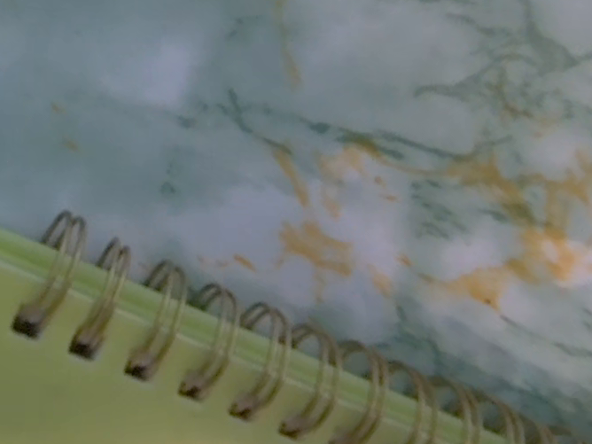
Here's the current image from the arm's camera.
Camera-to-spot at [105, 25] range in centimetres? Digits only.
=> 8.1
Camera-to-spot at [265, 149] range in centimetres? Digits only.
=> 9.6
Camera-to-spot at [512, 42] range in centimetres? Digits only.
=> 10.5
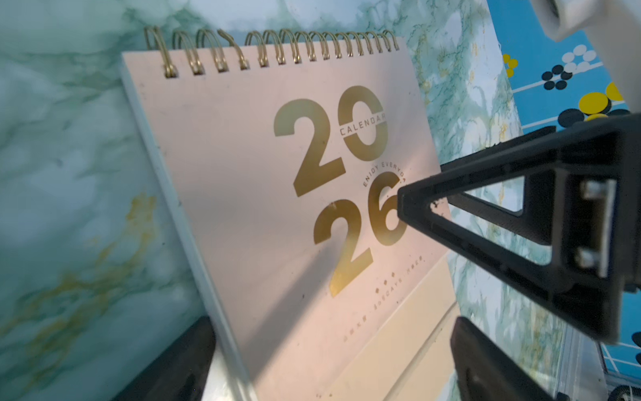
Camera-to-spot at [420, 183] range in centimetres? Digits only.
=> 12.3
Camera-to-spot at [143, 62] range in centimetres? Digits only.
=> 8.4
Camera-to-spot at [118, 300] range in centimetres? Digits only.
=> 8.4
